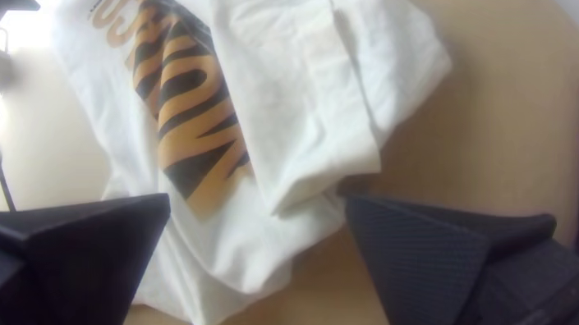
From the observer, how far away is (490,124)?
0.721 feet

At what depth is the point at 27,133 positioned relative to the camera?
272 millimetres

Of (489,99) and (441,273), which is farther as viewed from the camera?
(489,99)

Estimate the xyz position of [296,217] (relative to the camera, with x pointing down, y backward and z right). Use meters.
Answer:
(0.036, -0.180, 0.005)

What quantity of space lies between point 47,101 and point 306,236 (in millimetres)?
377

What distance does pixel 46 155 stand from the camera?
262mm

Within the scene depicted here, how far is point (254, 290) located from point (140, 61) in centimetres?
24.1

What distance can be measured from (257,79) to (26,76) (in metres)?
0.415

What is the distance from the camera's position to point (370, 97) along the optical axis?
7.07 inches

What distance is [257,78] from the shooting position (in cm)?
19.9

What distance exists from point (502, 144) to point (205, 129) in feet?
0.898

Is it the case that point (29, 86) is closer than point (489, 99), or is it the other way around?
point (489, 99)

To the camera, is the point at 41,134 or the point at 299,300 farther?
the point at 41,134

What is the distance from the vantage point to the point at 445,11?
0.239 m

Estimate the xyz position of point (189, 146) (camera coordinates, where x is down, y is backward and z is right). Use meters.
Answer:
(-0.011, -0.205, -0.076)

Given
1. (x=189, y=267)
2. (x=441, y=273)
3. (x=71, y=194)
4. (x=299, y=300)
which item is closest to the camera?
(x=441, y=273)

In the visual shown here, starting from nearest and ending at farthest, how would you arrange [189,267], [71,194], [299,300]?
[189,267]
[299,300]
[71,194]

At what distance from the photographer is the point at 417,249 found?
0.224 feet

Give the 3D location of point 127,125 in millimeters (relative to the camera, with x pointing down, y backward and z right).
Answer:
(-34, -242, -158)

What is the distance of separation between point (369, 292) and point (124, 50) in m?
0.356

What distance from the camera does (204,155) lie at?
20.6 centimetres

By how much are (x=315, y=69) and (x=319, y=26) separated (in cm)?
3.3

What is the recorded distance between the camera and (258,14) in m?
0.209
